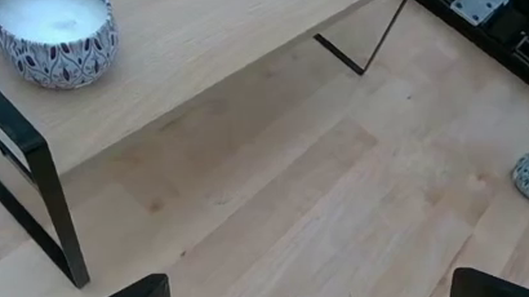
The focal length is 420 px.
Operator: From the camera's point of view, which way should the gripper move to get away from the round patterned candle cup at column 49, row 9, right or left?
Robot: right
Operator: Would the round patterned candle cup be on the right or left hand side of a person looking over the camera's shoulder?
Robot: left
